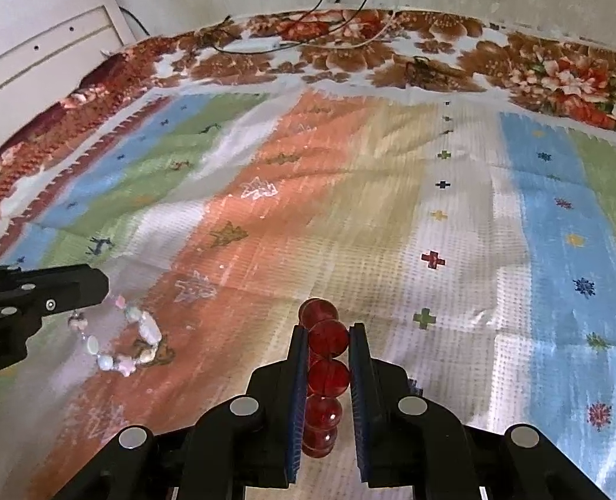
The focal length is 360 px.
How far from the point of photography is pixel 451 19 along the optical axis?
672 millimetres

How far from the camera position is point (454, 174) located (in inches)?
14.61

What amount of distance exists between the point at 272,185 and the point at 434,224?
178 mm

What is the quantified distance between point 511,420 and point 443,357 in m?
0.07

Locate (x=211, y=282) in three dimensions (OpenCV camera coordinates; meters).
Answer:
(-0.084, 0.028, 0.305)

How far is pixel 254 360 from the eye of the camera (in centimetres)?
24.6

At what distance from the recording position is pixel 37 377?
238mm

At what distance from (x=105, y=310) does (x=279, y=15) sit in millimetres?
888

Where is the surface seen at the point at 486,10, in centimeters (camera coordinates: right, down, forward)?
(42.0, -58.8, 66.0)

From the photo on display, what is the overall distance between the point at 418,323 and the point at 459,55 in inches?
24.78

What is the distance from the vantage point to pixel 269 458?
0.07 metres

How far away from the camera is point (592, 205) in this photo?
0.32 metres

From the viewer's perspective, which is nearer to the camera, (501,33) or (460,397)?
(460,397)

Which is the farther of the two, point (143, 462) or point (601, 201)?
point (601, 201)

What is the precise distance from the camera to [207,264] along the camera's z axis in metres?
0.32

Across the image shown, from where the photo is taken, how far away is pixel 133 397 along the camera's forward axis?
230 millimetres

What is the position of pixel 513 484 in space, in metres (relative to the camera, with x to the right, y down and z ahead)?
(0.037, 0.044, 0.049)

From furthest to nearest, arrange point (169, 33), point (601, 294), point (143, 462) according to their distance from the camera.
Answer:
point (169, 33), point (601, 294), point (143, 462)

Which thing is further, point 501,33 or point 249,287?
point 501,33

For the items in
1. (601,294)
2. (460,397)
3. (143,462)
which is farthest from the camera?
(601,294)

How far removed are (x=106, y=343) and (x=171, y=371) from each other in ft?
0.24

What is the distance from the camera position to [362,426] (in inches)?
2.88

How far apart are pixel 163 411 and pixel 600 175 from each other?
545mm
